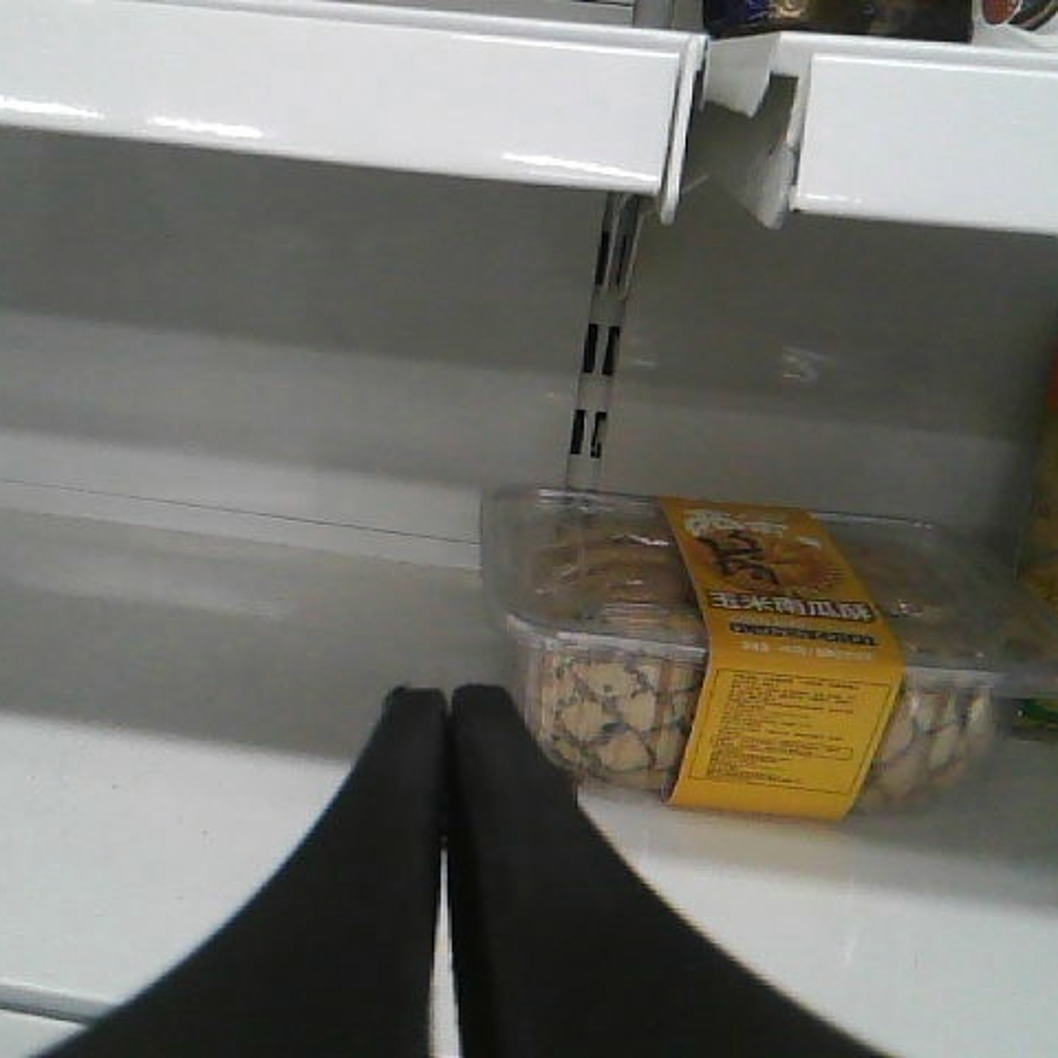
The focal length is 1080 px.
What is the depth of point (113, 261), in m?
0.61
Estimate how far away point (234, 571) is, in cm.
63.0
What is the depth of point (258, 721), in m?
0.50
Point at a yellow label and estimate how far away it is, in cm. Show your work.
Position in the image: (770, 651)
Edges: (707, 659), (901, 657)
Apparent size = sqrt((901 - 707)^2 + (659 - 657)^2) = 194 px
Actual size ≈ 7.2 cm
Depth = focal length * actual size / apparent size = 1080 * 7.2 / 194 = 40.1 cm
